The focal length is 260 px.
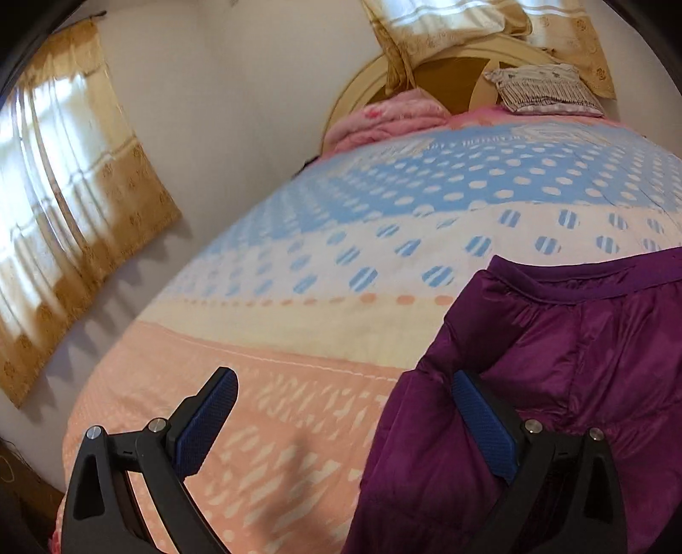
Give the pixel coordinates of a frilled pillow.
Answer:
(546,90)

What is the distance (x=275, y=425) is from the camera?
0.160 metres

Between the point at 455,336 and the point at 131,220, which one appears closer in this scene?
the point at 455,336

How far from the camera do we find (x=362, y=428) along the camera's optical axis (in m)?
0.139

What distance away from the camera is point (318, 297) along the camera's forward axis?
25.9cm

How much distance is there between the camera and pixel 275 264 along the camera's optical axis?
364mm

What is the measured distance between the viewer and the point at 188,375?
0.239 m

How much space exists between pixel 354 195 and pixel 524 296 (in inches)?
16.39

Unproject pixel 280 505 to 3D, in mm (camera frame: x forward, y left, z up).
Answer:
(111, 37, -124)

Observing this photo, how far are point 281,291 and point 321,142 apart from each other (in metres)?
1.674

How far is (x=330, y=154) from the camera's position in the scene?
45.45 inches

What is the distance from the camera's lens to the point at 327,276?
281 millimetres

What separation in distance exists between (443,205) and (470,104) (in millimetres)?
1305

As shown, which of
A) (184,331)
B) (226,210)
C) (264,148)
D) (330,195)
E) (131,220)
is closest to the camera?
(184,331)

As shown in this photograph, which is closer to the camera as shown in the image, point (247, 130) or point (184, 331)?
point (184, 331)

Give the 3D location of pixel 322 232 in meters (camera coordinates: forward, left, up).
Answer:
(0.385, 0.031, 0.089)

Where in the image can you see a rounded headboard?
(460, 60)

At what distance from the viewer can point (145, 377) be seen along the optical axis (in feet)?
0.869

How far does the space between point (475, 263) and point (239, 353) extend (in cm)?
23.5
